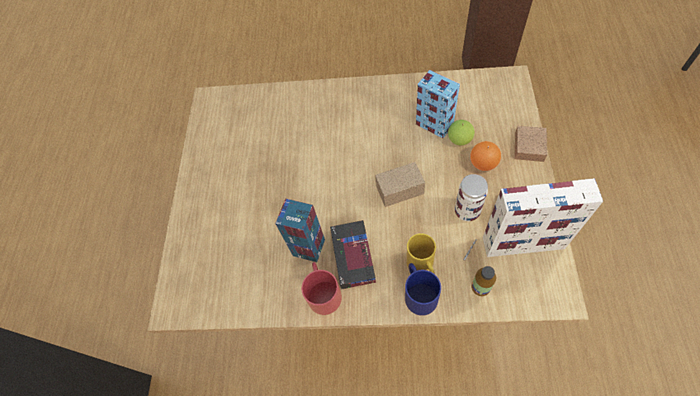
**Question:** Farther one, the mug @ 421,251 or pixel 552,138?
**Answer:** Pixel 552,138

**Question:** Depth estimate for the box @ 352,255, please. No need to be exact.
**Answer:** 1.2 meters

**Question:** Is it pixel 519,127 or pixel 496,233 that's farther from the camera?
**Answer:** Pixel 519,127

**Question:** Say the depth of pixel 300,35. No need to be exact.
**Answer:** 2.8 meters

**Question:** distance from camera to pixel 177,91? No need to be exact.
**Answer:** 2.7 meters

**Question:** How far are the mug @ 421,251 and pixel 177,91 from each other? No need to be exact.
**Answer:** 2.0 meters

